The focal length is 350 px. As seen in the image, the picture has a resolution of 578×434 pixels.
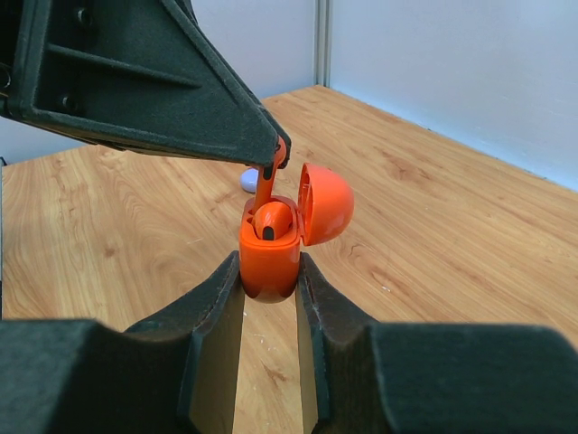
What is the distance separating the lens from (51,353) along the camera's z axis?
0.105 feet

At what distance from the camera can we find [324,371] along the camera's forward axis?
0.054 meters

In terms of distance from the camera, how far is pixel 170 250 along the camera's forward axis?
0.432m

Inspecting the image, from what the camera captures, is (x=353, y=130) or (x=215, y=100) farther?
(x=353, y=130)

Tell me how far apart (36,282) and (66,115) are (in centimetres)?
37.2

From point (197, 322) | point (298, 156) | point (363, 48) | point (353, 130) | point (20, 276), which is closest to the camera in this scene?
point (197, 322)

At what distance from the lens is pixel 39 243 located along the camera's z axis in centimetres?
45.0

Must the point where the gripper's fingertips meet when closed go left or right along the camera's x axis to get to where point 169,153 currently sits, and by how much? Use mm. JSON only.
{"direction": "left", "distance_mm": 39}

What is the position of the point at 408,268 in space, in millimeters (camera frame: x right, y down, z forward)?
(138, 61, 396)

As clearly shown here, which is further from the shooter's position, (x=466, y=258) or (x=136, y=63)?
(x=466, y=258)

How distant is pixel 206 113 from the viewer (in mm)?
119

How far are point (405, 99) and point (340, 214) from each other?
0.707 meters

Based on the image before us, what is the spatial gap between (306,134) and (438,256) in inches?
14.37

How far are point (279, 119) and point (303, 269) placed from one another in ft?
2.146

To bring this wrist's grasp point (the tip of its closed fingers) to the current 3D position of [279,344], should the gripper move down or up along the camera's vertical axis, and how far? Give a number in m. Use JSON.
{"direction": "down", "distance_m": 0.102}

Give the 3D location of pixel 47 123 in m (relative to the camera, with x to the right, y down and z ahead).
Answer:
(-0.077, -0.030, 0.113)

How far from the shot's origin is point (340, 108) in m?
0.779

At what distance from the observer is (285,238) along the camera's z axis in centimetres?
11.1

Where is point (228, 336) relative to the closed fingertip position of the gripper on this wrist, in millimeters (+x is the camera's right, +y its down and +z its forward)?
(-10, 15, -49)

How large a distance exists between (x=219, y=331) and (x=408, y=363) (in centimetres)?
6.2

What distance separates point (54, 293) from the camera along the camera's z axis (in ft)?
1.256

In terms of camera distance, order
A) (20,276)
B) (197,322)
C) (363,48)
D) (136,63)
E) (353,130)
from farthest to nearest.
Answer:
1. (363,48)
2. (353,130)
3. (20,276)
4. (136,63)
5. (197,322)

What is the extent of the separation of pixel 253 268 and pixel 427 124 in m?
0.697

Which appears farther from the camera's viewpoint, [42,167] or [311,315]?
[42,167]

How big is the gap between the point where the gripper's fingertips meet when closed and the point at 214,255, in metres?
0.287

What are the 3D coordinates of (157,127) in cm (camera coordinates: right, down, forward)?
(-4.4, -3.0, 12.0)

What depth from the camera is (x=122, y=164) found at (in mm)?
609
